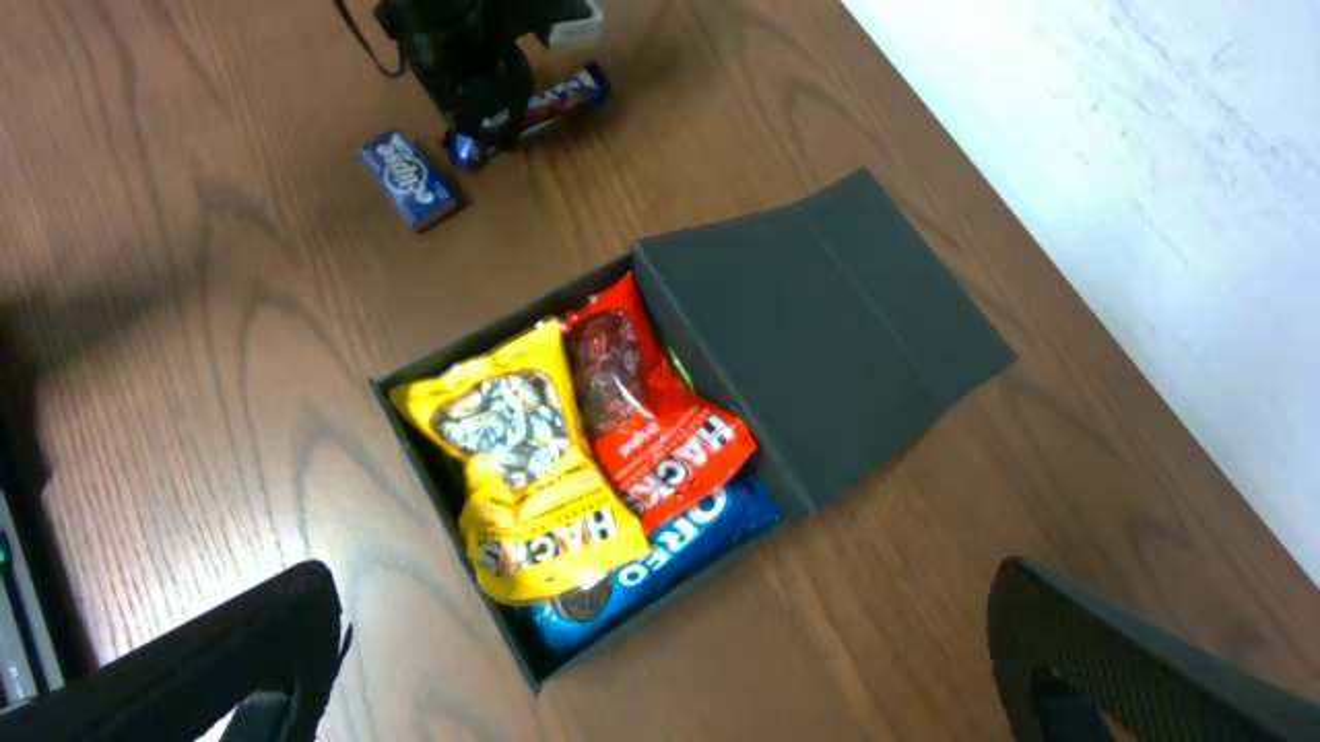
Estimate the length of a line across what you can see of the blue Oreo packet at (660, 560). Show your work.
Physical size ~ 16.2 cm
Edge pixels: (537, 637), (767, 495)
Size in pixels = sqrt((767 - 537)**2 + (637 - 495)**2) = 270 px
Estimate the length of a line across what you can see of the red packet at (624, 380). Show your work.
Physical size ~ 14.1 cm
Edge pixels: (576, 314), (707, 494)
Size in pixels = sqrt((707 - 576)**2 + (494 - 314)**2) = 223 px
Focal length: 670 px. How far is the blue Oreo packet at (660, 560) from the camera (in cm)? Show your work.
Depth = focal length * physical size / size in pixels = 670 * 16.2 / 270 = 40.2 cm
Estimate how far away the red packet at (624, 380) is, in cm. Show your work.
Depth = focal length * physical size / size in pixels = 670 * 14.1 / 223 = 42.4 cm
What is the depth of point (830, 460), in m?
0.41
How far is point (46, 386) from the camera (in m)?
0.45
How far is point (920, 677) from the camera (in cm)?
44.0
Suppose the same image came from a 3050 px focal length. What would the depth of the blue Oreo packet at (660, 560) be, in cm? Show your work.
Depth = focal length * physical size / size in pixels = 3050 * 16.2 / 270 = 183.0 cm
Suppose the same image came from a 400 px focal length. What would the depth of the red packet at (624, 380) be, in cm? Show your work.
Depth = focal length * physical size / size in pixels = 400 * 14.1 / 223 = 25.3 cm
